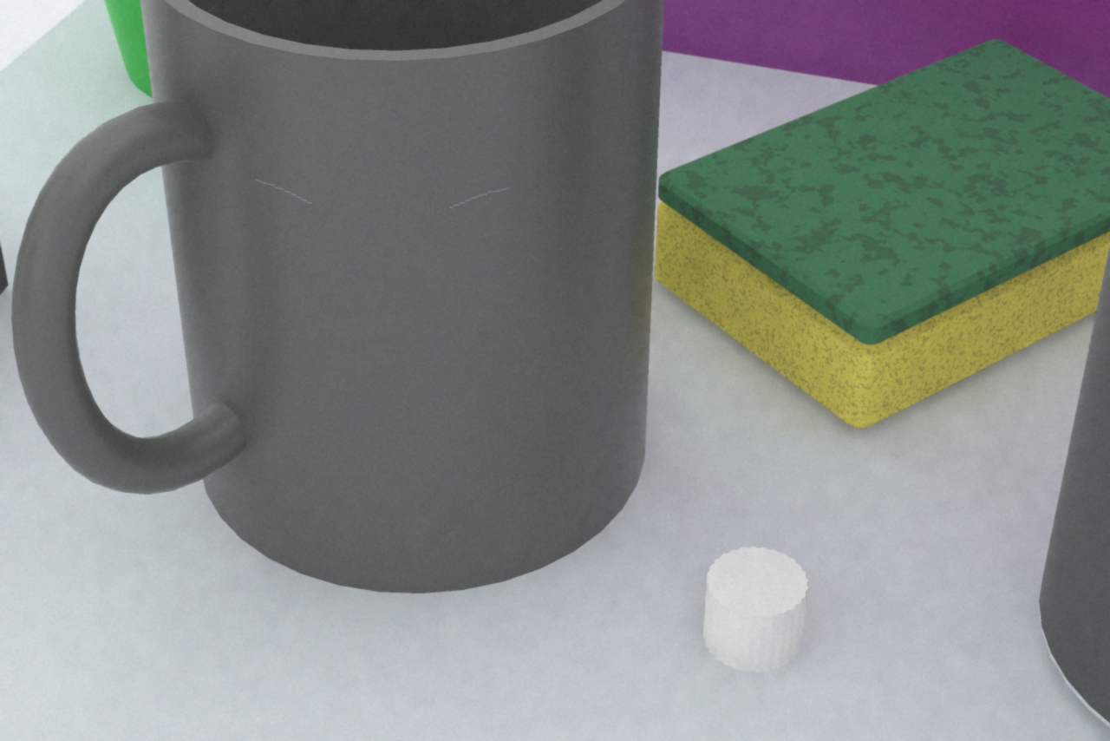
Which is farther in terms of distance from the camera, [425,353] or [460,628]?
[460,628]

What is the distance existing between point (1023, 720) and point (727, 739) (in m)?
0.051

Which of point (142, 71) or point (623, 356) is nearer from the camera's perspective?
point (623, 356)

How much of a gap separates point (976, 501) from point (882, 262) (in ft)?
0.166

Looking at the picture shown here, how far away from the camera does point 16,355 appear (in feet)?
1.101

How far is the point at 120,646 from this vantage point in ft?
1.212

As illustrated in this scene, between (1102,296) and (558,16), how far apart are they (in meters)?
0.119

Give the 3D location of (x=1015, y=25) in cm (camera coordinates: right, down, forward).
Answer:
(11.0, -8.2, 50.4)

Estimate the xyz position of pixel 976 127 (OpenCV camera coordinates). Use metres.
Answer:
(0.091, -0.052, 0.456)

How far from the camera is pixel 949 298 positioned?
410mm

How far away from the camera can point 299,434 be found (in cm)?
36.3

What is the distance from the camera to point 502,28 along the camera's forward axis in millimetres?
402

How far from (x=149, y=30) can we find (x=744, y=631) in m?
0.141

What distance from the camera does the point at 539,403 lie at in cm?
36.2

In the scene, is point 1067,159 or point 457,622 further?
point 1067,159

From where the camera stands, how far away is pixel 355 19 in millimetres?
402

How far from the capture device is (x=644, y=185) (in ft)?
1.183
